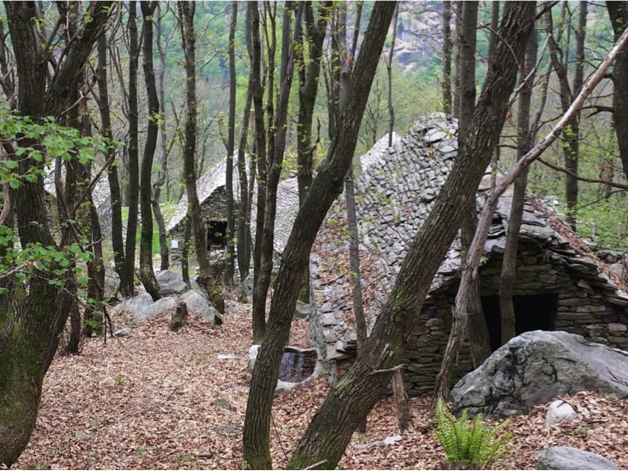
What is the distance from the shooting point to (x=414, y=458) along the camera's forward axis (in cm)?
480

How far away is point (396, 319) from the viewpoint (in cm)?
384

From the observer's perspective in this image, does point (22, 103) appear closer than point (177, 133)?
Yes

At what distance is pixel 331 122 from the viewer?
33.4ft

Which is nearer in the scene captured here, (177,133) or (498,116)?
(498,116)

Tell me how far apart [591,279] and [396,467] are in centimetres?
469

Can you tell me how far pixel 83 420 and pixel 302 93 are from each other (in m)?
5.15

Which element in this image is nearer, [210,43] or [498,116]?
[498,116]

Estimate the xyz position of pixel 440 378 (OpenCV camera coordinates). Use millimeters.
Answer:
(1033, 1172, 4740)

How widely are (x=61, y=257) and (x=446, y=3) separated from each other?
41.2 feet

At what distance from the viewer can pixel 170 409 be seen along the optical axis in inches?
282

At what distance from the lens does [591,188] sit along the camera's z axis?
18.3m

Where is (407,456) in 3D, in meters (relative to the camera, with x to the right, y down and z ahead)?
(0.79, 1.87, 4.89)

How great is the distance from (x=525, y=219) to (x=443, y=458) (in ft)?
14.2

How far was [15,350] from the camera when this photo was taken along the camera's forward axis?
15.2 feet

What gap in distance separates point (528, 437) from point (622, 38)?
3.25 meters

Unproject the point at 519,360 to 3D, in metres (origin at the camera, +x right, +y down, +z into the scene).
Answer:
(1.97, 1.20, 5.60)

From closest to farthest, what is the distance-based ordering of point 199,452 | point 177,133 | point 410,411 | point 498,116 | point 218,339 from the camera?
point 498,116, point 199,452, point 410,411, point 218,339, point 177,133

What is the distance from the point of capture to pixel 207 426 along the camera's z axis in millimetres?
6593

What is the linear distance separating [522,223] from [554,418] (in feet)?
11.1

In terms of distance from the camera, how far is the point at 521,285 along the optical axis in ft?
26.5

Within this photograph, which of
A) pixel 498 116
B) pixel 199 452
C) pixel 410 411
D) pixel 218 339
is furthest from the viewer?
pixel 218 339

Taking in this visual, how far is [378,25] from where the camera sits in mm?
3874
